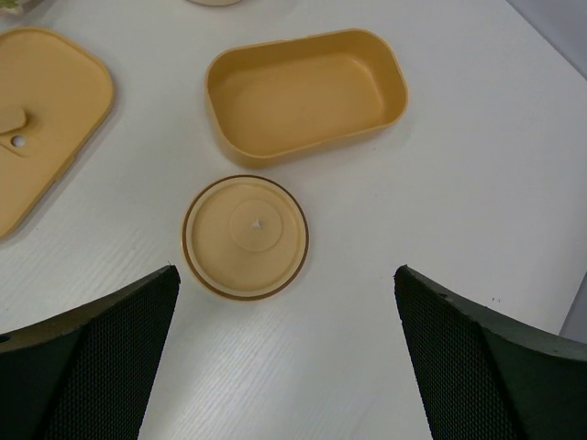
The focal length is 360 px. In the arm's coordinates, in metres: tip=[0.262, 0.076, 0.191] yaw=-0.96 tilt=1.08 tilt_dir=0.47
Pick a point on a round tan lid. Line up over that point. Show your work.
Round tan lid: at (246, 236)
Spot straight below the gripper: (234, 282)
Gap right in the image ≈ 0.008 m
Gap up in the image ≈ 0.039 m
Image right, in the arm's axes = (cos(yaw), sin(yaw)) = (cos(-0.96), sin(-0.96)) = (0.574, -0.819)
Image up, in the arm's axes = (-sin(yaw), cos(yaw)) = (0.819, 0.574)
Move = gap right · image right + gap up · image up = 0.008 · (0.574, -0.819) + 0.039 · (0.819, 0.574) = (0.037, 0.016) m
New position = tip + move = (0.262, 0.076) + (0.037, 0.016) = (0.299, 0.092) m
Length of the move = √(0.037² + 0.016²) = 0.040 m
Lined up before moving (within 0.02 m)? 0.040 ≥ 0.02, so no
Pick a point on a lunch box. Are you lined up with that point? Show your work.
Lunch box: at (307, 92)
Spot straight below the gripper: (234, 282)
Gap right in the image ≈ 0.065 m
Gap up in the image ≈ 0.191 m
Image right, in the arm's axes = (cos(yaw), sin(yaw)) = (cos(-0.96), sin(-0.96)) = (0.574, -0.819)
Image up, in the arm's axes = (-sin(yaw), cos(yaw)) = (0.819, 0.574)
Move = gap right · image right + gap up · image up = 0.065 · (0.574, -0.819) + 0.191 · (0.819, 0.574) = (0.194, 0.056) m
New position = tip + move = (0.262, 0.076) + (0.194, 0.056) = (0.456, 0.132) m
Length of the move = √(0.194² + 0.056²) = 0.202 m
Lined up (within 0.02 m)? 0.202 ≥ 0.02, so no
